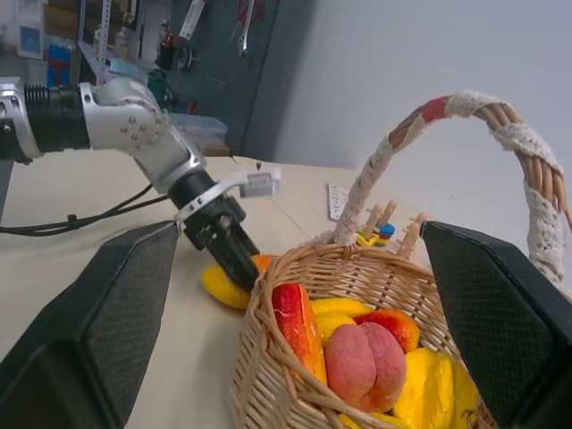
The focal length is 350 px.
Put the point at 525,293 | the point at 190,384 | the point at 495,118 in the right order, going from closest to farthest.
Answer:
the point at 525,293
the point at 495,118
the point at 190,384

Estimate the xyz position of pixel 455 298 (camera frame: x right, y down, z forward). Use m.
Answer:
(0.041, 0.020, 0.084)

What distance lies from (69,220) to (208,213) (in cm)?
17.6

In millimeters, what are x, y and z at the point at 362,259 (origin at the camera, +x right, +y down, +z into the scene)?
(77, 44, 339)

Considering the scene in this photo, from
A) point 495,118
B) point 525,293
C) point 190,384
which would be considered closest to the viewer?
point 525,293

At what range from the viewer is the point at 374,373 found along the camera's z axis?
0.242 metres

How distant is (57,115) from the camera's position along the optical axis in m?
0.276

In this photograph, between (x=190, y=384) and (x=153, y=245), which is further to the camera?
(x=190, y=384)

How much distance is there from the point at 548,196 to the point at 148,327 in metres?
0.175

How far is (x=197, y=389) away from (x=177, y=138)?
0.220 meters

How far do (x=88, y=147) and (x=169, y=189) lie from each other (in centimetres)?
7.8

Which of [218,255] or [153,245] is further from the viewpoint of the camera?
[218,255]

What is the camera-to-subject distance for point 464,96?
0.658ft

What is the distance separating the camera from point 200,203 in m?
0.331

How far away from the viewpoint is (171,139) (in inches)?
13.05

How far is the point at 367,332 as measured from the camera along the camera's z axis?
10.41 inches

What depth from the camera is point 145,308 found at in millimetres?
76

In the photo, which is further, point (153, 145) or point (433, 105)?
point (153, 145)

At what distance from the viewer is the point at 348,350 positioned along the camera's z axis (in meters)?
0.251

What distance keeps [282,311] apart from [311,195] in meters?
0.488

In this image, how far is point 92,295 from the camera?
0.060m

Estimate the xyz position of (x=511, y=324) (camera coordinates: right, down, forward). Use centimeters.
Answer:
(4.2, 2.0, 6.4)

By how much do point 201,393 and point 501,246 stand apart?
0.264 metres
